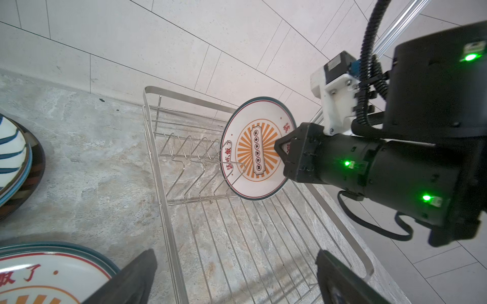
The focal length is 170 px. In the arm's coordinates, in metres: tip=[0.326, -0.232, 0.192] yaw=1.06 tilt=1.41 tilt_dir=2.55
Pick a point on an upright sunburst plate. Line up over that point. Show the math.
Upright sunburst plate: at (253, 147)
Going straight down, the gripper lands: below the image
Error right in the image ≈ 0.072 m
Error up in the image ≈ 0.238 m
Image right, in the arm's axes = (cos(yaw), sin(yaw)) = (cos(1.06), sin(1.06)) = (0.489, 0.872)
Image up, in the arm's axes = (-sin(yaw), cos(yaw)) = (-0.872, 0.489)
Move = error right * image right + error up * image up = 0.072 * (0.489, 0.872) + 0.238 * (-0.872, 0.489) = (-0.172, 0.179) m
Goal = tip + move = (0.326, -0.232) + (-0.172, 0.179) = (0.154, -0.053) m
Length of the move = sqrt((-0.172)^2 + 0.179^2) = 0.248 m
Lined up before the move (within 0.02 m)? 0.248 >= 0.02, so no
